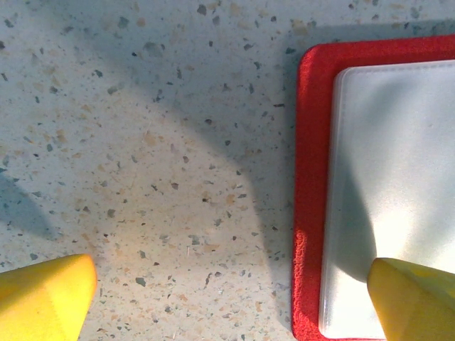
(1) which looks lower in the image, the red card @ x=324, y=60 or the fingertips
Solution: The fingertips.
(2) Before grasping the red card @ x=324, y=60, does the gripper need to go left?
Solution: Nope.
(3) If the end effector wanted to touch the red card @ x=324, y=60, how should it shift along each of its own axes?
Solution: 25 mm to the right / 65 mm up / 14 mm forward.
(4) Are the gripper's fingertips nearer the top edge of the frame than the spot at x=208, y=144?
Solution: Nope.
